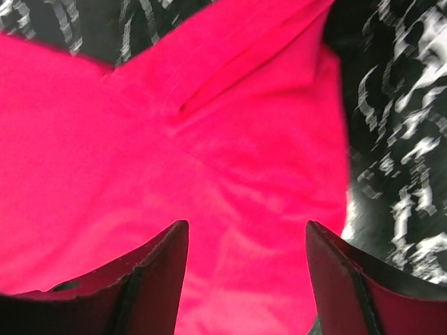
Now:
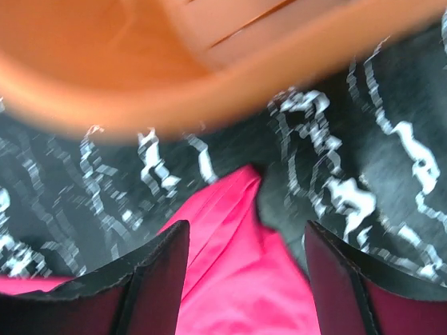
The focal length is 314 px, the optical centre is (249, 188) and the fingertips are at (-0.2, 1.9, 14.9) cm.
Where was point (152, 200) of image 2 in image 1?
out of view
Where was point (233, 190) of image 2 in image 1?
out of view
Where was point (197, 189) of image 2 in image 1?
out of view
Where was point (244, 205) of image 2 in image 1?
[317, 8]
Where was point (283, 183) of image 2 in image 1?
out of view
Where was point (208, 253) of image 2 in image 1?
[248, 59]
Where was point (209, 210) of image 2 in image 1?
[271, 1]
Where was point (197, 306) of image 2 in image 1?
[207, 124]
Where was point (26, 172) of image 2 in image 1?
out of view
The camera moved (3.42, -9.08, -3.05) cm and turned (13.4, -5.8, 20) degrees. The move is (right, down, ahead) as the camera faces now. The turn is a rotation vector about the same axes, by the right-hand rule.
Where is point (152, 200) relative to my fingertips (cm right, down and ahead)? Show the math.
In image 1: out of view, so can't triangulate
Estimated depth ~ 27.5 cm
Right of the camera = (x - centre x) * depth / focal length = (152 - 249) * 27.5 / 314 = -8.5 cm
Down from the camera = (y - centre y) * depth / focal length = (200 - 188) * 27.5 / 314 = 1.1 cm
From the fingertips = (right, down, depth) - fingertips = (-8.5, 1.1, 27.5) - (-0.2, 1.9, 14.9) = (-8.3, -0.8, 12.6) cm
If I closed now, would that point be between the fingertips? no
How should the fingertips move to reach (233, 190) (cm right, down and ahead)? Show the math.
In image 1: out of view, so can't triangulate
Estimated depth ~ 24.2 cm
Right of the camera = (x - centre x) * depth / focal length = (233 - 249) * 24.2 / 314 = -1.2 cm
Down from the camera = (y - centre y) * depth / focal length = (190 - 188) * 24.2 / 314 = 0.2 cm
From the fingertips = (right, down, depth) - fingertips = (-1.2, 0.2, 24.2) - (-0.2, 1.9, 14.9) = (-1.0, -1.7, 9.3) cm
If I closed now, would that point be between the fingertips? no
